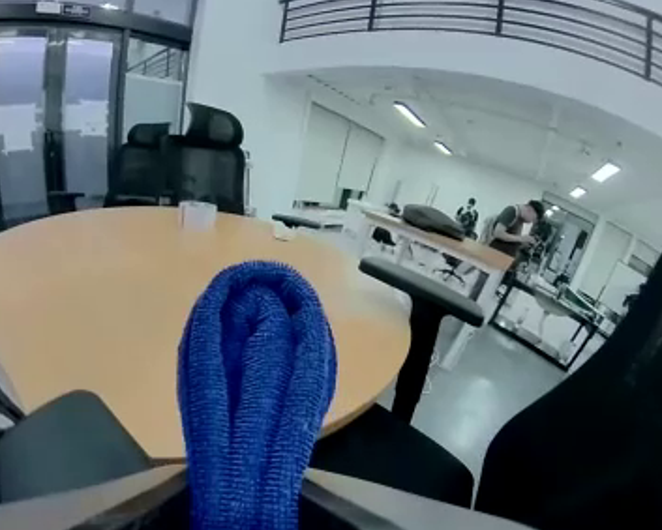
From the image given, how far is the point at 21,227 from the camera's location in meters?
0.49

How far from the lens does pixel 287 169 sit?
5.43 metres

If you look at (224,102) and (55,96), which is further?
(224,102)

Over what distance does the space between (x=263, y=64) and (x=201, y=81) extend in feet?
3.82

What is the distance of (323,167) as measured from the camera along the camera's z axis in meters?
6.36

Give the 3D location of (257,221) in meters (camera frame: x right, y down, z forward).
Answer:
(-0.258, -0.162, 1.015)

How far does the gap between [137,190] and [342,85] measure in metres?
4.10

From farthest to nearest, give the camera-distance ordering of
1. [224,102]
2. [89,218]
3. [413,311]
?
[224,102]
[89,218]
[413,311]

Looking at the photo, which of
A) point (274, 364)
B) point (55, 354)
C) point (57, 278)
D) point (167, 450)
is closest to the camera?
point (274, 364)

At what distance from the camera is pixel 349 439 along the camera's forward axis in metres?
0.46

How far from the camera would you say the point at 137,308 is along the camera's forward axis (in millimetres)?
328

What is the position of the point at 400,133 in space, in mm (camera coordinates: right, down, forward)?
(1843, -3318, 7359)

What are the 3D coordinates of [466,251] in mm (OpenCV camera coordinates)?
(814, -95, 1754)

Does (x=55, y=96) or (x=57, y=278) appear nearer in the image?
(x=57, y=278)

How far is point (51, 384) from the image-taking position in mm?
163

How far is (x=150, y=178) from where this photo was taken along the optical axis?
1651 millimetres

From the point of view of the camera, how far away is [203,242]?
0.67 meters

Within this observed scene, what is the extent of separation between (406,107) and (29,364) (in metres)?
5.32

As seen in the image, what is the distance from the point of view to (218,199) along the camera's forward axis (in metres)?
1.23

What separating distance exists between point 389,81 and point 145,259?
4.38 m

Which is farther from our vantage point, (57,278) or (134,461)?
(57,278)

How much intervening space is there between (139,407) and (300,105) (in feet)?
19.12

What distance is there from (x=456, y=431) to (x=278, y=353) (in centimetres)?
165.5
